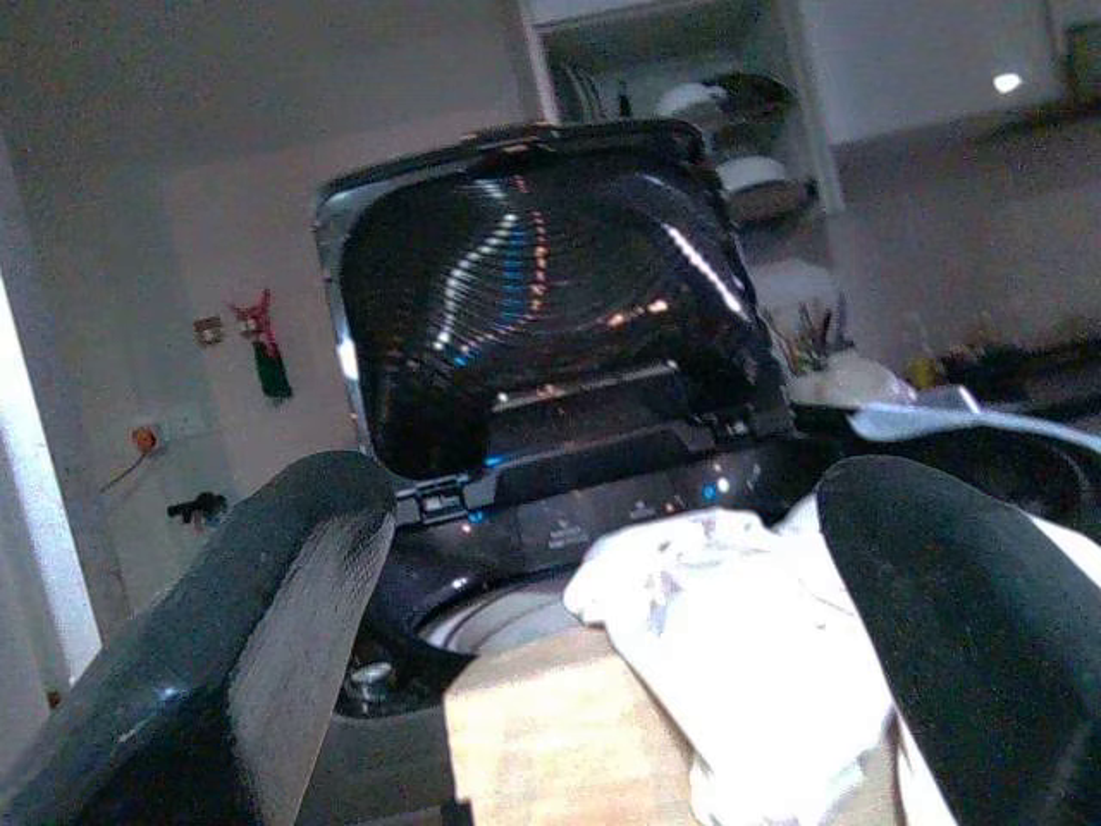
Question: Quick one: is the lid at pixel (541, 291) under 100 centimetres wide? Answer yes or no.
Answer: Yes.

Question: If I'm looking through this camera, how far away is the lid at pixel (541, 291), in centimeters?
Answer: 77.5

